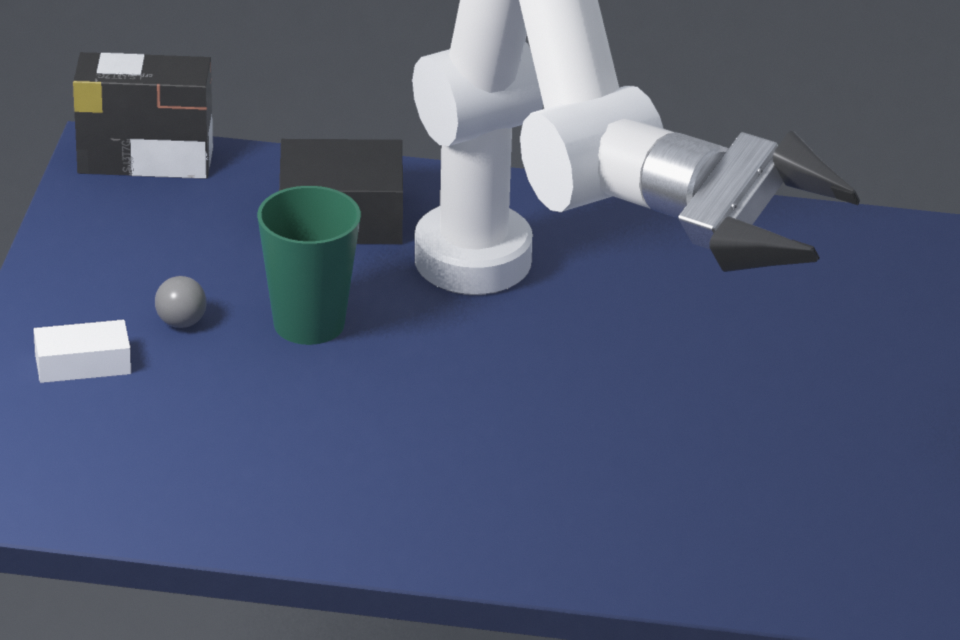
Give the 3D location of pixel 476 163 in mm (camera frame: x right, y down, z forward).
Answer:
(-3, -129, 2984)

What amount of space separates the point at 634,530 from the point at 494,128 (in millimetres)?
379

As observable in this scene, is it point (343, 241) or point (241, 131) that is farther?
point (241, 131)

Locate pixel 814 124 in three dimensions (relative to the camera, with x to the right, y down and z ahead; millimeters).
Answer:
(450, -263, 4859)

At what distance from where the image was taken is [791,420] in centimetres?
291.1

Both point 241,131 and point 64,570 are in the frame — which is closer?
point 64,570

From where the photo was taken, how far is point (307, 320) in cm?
295.9

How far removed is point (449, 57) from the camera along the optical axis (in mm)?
2945

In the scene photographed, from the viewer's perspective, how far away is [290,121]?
4831 millimetres

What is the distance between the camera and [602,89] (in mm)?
2671

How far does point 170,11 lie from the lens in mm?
5053

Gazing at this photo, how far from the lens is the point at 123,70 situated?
3.135 meters

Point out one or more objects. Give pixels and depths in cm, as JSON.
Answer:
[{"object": "cup", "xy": [309, 260], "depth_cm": 291.5}, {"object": "block", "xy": [82, 351], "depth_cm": 291.8}]

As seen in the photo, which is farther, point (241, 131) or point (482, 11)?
point (241, 131)

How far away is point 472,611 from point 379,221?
476mm

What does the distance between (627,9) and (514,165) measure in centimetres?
43.8

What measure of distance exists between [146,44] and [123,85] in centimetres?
187.6

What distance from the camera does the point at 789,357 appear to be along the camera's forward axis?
9.780 feet
